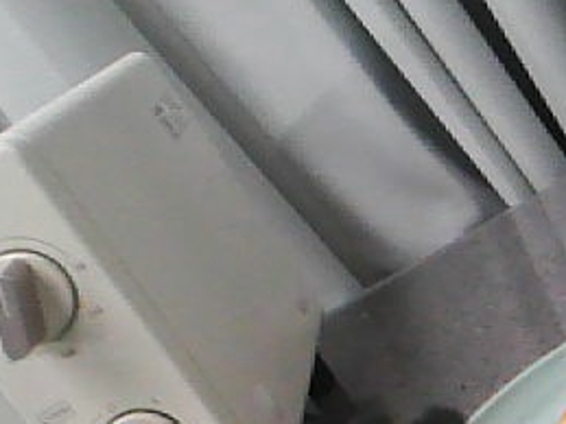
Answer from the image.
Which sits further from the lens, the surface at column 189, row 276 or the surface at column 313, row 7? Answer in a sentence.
The surface at column 313, row 7 is more distant.
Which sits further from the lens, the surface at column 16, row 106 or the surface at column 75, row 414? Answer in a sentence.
The surface at column 16, row 106 is more distant.
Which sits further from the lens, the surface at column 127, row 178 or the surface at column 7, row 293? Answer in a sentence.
The surface at column 127, row 178 is more distant.
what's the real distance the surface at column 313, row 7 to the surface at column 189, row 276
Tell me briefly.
26.5 centimetres
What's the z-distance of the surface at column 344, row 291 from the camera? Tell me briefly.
About 72.0 centimetres from the camera.
